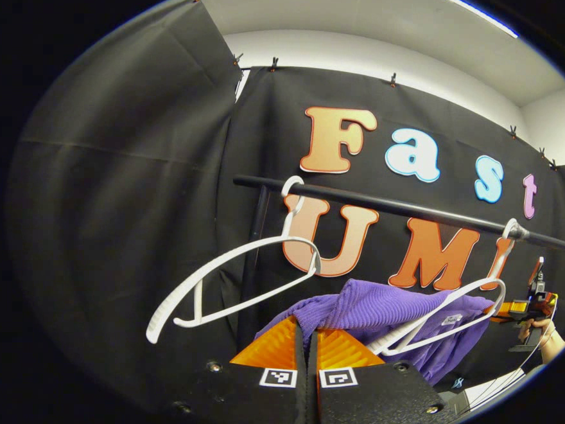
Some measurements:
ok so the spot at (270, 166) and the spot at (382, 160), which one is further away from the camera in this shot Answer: spot at (270, 166)
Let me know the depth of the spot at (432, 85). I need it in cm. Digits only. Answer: 63.4
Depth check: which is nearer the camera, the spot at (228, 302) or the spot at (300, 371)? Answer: spot at (300, 371)
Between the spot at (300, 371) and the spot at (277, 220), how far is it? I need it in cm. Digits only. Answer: 67.8
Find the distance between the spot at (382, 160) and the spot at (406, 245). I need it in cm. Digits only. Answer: 34.7
